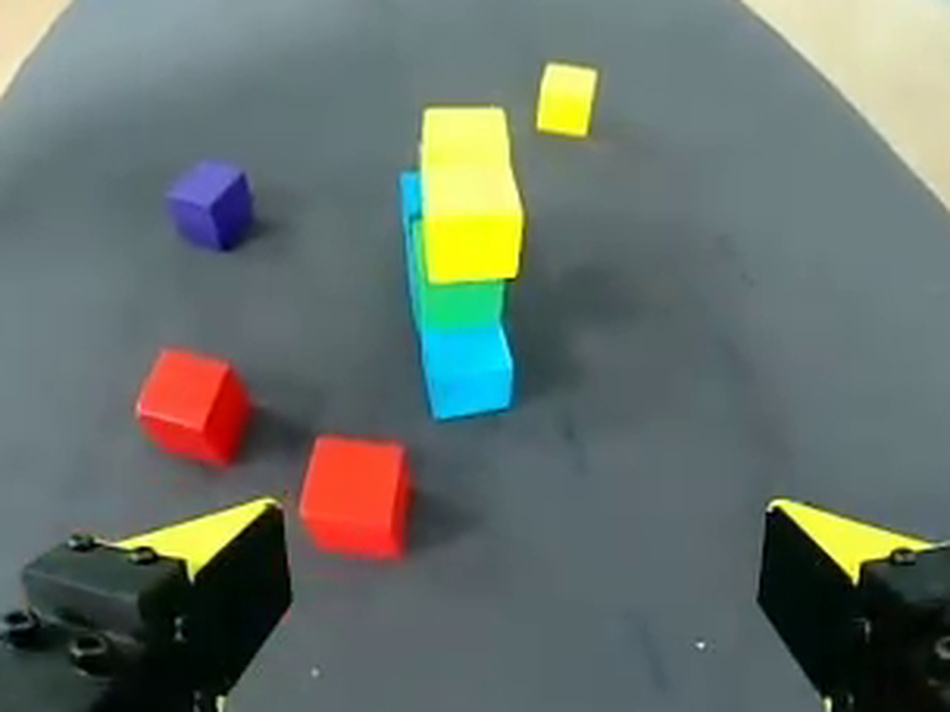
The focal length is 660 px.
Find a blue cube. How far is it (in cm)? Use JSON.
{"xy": [470, 363], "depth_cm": 23.7}
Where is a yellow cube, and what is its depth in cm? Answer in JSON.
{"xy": [470, 195], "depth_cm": 20.6}
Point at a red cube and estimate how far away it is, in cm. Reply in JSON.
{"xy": [351, 504], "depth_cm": 19.2}
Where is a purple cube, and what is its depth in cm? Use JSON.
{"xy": [210, 195], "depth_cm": 28.4}
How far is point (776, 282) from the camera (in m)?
0.322
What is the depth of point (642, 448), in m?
0.250
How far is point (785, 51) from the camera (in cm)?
52.1
